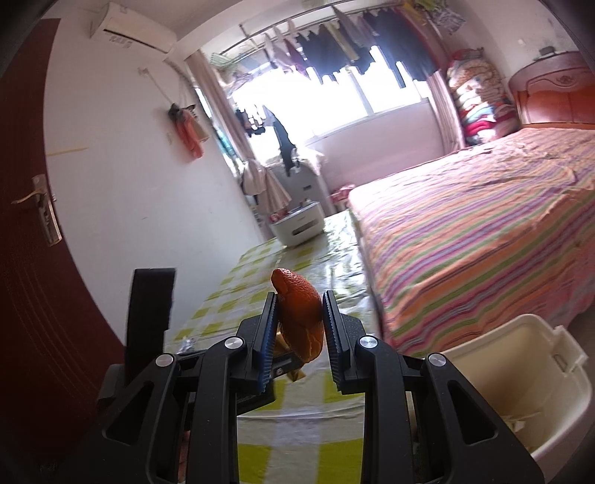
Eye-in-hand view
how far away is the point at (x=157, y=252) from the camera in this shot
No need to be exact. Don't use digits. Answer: Eighty-three centimetres
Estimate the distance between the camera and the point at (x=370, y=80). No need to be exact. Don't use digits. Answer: Two hundred twenty-one centimetres
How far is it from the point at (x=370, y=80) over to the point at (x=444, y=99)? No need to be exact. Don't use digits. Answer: Ninety-four centimetres
